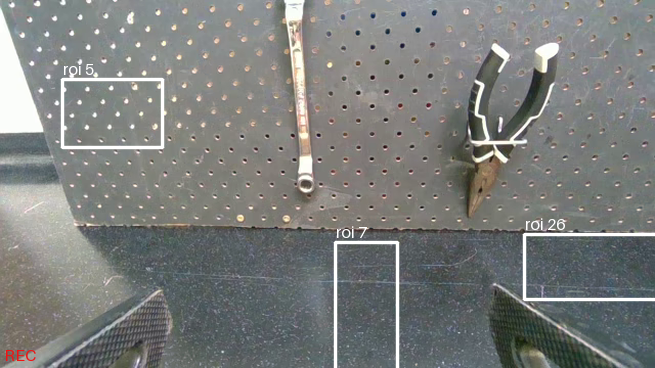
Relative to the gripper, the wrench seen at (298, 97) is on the left.
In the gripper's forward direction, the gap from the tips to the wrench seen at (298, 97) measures 24cm.
